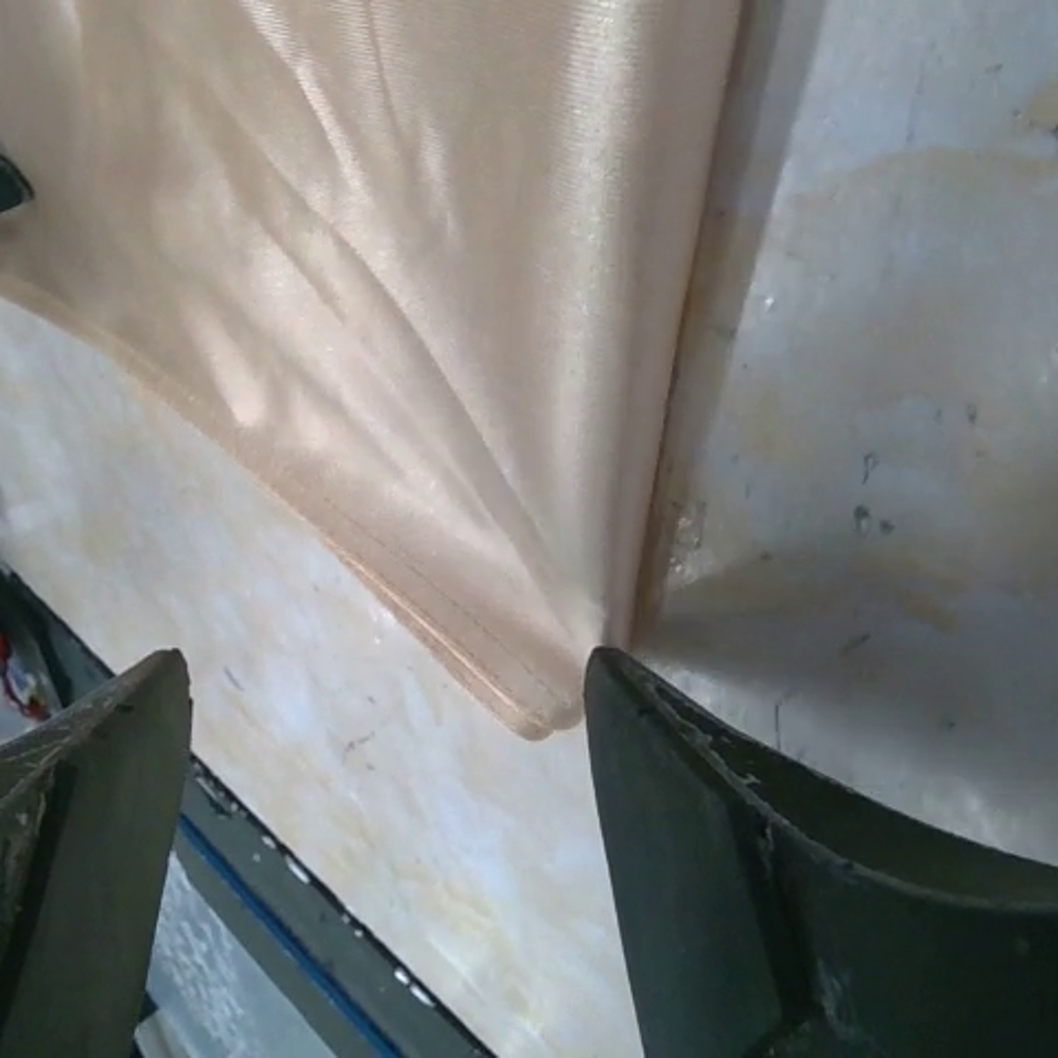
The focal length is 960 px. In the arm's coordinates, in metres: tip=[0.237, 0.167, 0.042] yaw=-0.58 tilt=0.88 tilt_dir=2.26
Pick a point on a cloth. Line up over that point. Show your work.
Cloth: at (355, 225)
Where the gripper would land: (517, 589)
Gap right in the image ≈ -0.040 m
Gap up in the image ≈ 0.053 m
Image right, in the arm's axes = (cos(yaw), sin(yaw)) = (cos(-0.58), sin(-0.58)) = (0.836, -0.548)
Image up, in the arm's axes = (-sin(yaw), cos(yaw)) = (0.548, 0.836)
Move = gap right × image right + gap up × image up = -0.040 × (0.836, -0.548) + 0.053 × (0.548, 0.836) = (-0.004, 0.066) m
Goal = tip + move = (0.237, 0.167) + (-0.004, 0.066) = (0.233, 0.233) m
Distance to move = √((-0.004)² + 0.066²) = 0.066 m
Lined up to begin with (within 0.02 m)? 0.066 ≥ 0.02, so no
